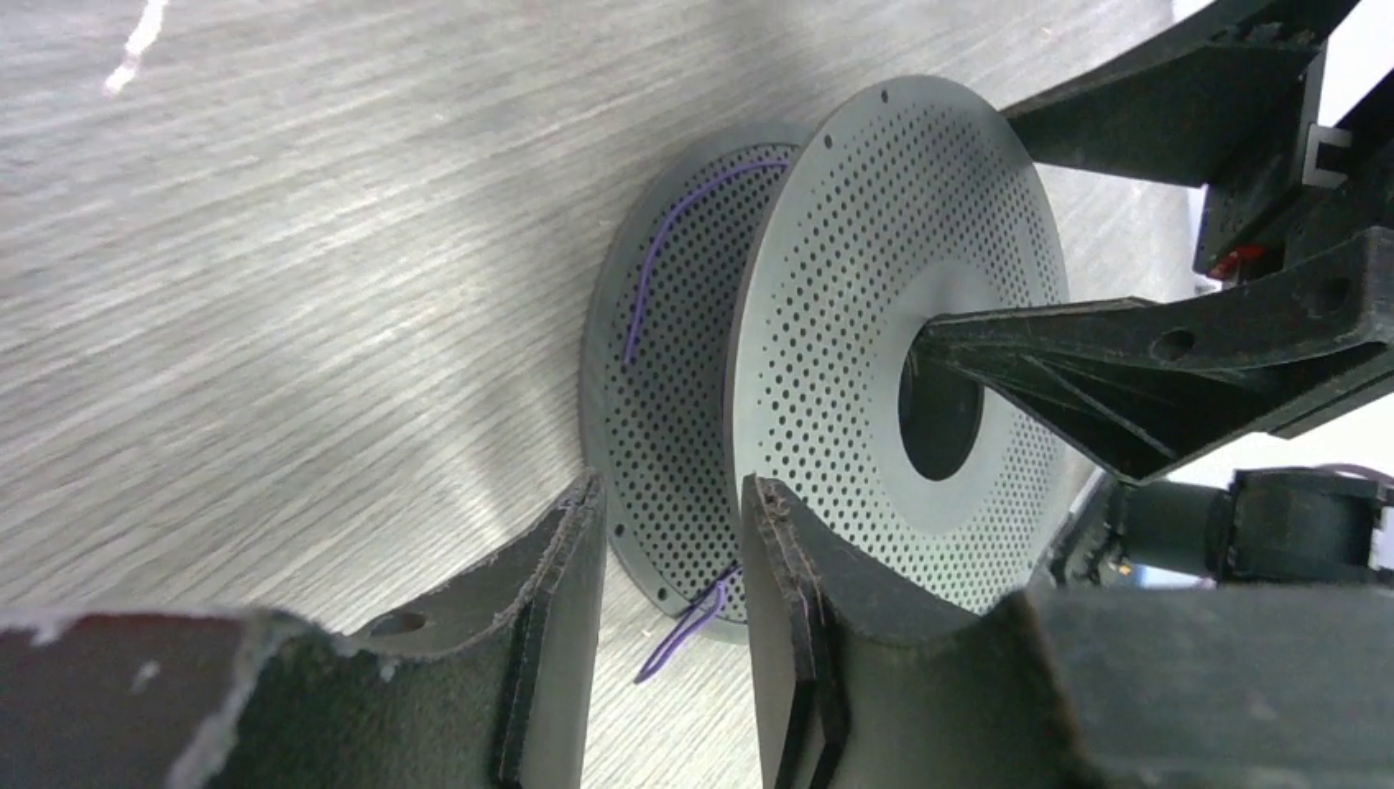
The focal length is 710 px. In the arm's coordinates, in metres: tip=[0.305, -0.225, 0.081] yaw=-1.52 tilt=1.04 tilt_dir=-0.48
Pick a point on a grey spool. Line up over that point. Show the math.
Grey spool: at (651, 401)
Where the gripper would land: (520, 453)
Gap right in the image ~ 0.043 m
Gap up in the image ~ 0.013 m
Image right, in the arm's axes = (cos(yaw), sin(yaw)) = (cos(-1.52), sin(-1.52)) = (0.051, -0.999)
Image up, in the arm's axes = (-sin(yaw), cos(yaw)) = (0.999, 0.051)
Move = gap right * image right + gap up * image up = 0.043 * (0.051, -0.999) + 0.013 * (0.999, 0.051) = (0.015, -0.042) m
New position = tip + move = (0.305, -0.225) + (0.015, -0.042) = (0.320, -0.267) m
Distance to move = sqrt(0.015**2 + (-0.042)**2) = 0.045 m
Lined up already (within 0.02 m)? 0.045 >= 0.02, so no
